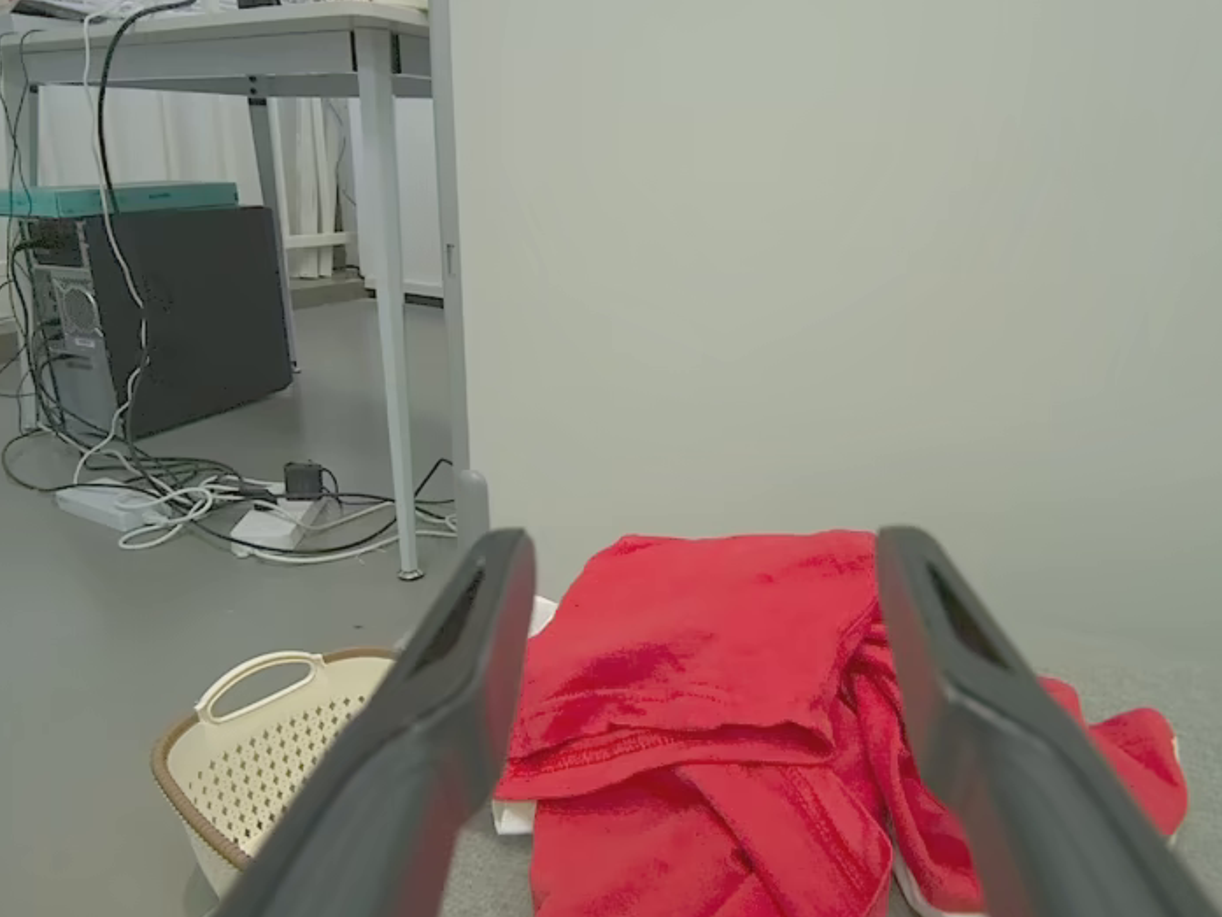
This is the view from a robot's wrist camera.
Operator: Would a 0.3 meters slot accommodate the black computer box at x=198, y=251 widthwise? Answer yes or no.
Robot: no
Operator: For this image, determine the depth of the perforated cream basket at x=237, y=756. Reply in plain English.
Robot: The perforated cream basket at x=237, y=756 has a depth from the camera of 0.737 meters.
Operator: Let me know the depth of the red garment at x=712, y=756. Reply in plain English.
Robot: The distance between the lens and the red garment at x=712, y=756 is 0.272 meters.
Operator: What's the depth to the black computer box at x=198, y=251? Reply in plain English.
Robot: The black computer box at x=198, y=251 lies at roughly 1.796 meters from the camera.
